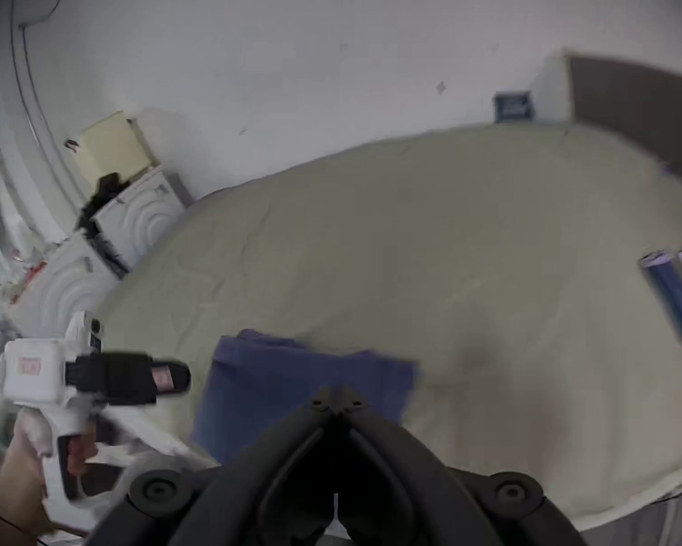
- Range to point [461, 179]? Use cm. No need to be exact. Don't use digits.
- Fifty-one centimetres.
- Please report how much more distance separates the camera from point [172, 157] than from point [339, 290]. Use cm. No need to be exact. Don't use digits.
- Ninety-five centimetres.
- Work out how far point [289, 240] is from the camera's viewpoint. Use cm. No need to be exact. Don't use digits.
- Fifty-five centimetres.
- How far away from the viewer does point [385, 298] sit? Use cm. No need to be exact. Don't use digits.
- Thirty-four centimetres.
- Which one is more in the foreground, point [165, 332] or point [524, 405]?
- Point [524, 405].
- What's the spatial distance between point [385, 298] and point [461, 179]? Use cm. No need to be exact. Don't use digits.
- Thirty-seven centimetres.
